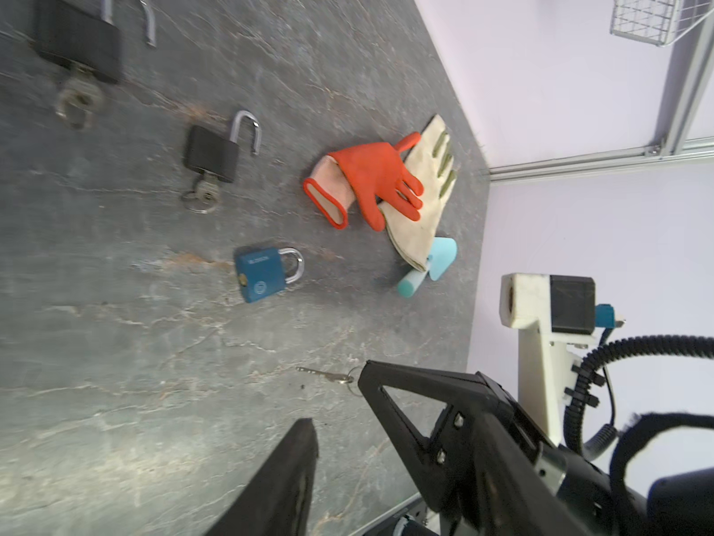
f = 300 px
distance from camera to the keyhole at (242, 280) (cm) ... 26
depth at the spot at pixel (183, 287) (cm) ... 23
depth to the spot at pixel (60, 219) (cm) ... 18
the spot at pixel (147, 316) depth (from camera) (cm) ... 22
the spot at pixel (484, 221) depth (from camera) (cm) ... 78
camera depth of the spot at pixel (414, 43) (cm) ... 46
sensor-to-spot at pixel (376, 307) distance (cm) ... 41
